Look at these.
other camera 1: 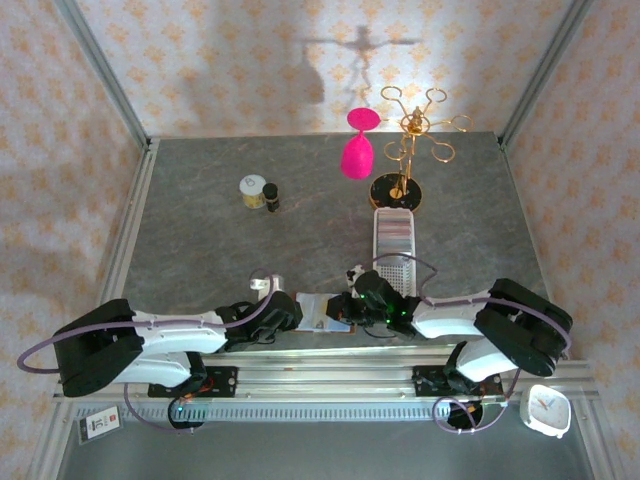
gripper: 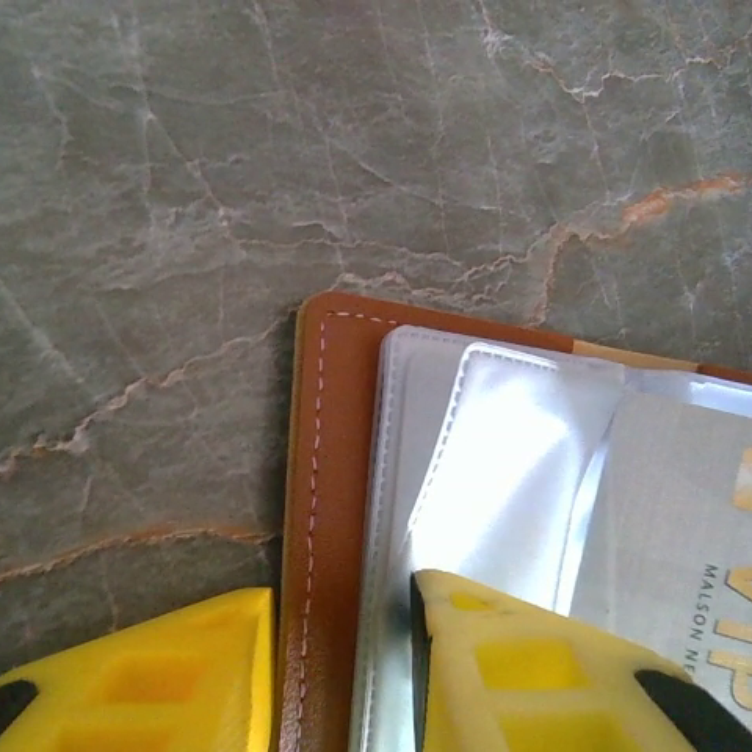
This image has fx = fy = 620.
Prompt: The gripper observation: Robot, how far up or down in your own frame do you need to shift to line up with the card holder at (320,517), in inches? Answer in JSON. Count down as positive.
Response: {"down_in": -0.5}

